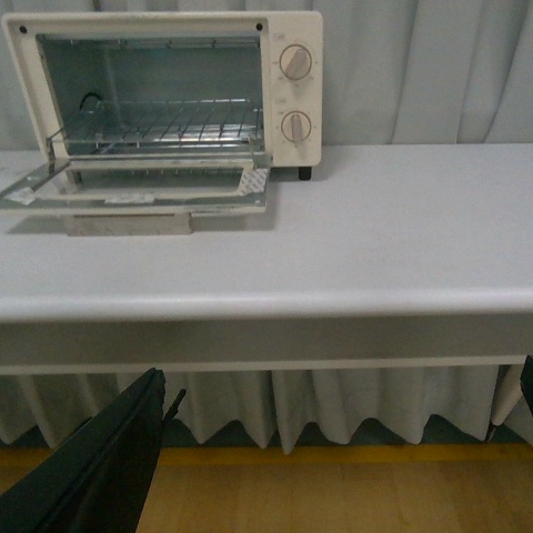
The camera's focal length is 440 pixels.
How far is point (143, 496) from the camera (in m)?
0.088
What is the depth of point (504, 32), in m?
0.664
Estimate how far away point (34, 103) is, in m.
0.526
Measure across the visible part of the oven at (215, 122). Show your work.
True size ≈ 35.6 cm
Edge pixels: (34, 124), (321, 122)
Apparent size = sqrt((321 - 34)^2 + (124 - 122)^2) = 287 px
